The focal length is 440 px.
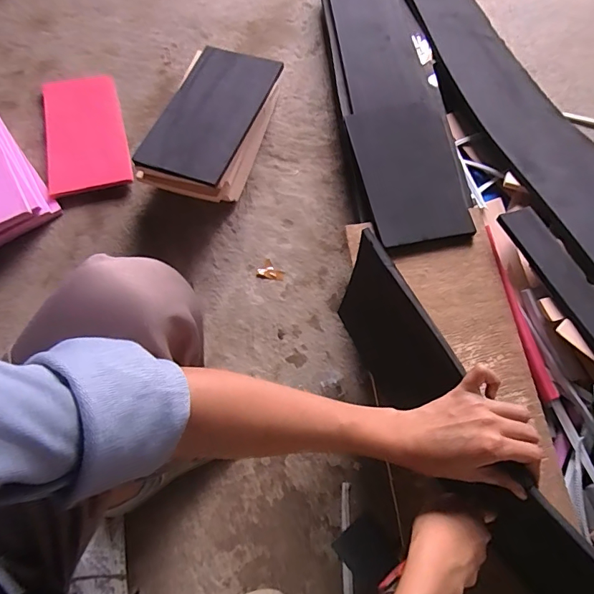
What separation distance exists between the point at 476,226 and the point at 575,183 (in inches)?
6.91

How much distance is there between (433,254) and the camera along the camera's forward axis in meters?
0.689

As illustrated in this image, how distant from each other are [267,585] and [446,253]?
0.541m

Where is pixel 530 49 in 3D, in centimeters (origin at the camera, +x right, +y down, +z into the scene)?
(51.5, -54.4, 94.9)

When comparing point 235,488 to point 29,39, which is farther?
point 29,39

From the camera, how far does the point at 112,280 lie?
33.6 cm

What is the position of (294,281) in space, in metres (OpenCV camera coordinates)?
(-0.002, -0.025, 0.756)

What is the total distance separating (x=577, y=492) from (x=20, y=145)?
1.118 m

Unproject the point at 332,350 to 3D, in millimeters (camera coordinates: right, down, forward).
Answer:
(59, 87, 708)

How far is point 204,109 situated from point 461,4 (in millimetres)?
640

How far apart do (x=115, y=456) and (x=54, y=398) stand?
50 millimetres

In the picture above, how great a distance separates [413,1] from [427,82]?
0.640ft

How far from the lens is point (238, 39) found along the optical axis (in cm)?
98.7

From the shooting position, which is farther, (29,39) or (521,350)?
(29,39)

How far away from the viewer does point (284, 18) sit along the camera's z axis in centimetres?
101.8

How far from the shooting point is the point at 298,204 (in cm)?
81.0

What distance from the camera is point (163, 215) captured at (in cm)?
84.2

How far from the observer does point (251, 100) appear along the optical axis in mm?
757

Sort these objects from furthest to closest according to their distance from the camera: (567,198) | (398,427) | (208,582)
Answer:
(567,198)
(208,582)
(398,427)

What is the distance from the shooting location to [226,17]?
1.020m

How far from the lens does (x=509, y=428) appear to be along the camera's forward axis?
36.2 cm

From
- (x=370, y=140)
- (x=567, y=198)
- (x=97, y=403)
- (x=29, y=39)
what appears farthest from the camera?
(x=29, y=39)

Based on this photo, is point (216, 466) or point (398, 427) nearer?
point (398, 427)
